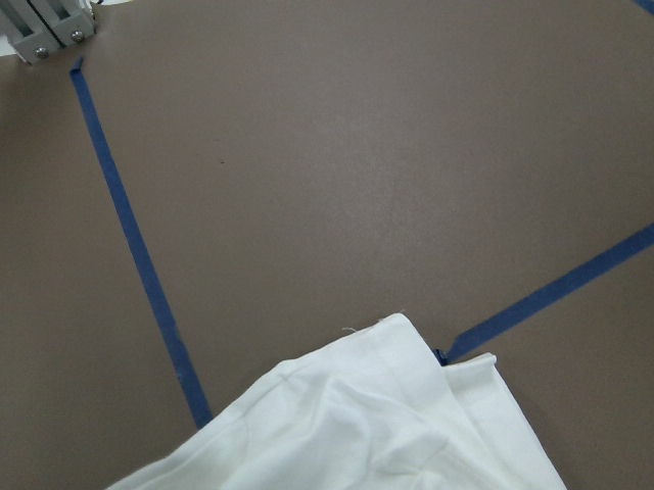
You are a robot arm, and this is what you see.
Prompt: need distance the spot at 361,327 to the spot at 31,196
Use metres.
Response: 0.259 m

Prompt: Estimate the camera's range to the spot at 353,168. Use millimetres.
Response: 314 mm

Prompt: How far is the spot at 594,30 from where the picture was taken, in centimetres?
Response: 34.0 cm

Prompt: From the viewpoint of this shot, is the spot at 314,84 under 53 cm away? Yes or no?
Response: Yes

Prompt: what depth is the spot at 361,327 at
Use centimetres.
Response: 26.5 cm

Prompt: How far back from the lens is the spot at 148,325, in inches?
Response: 11.1 in

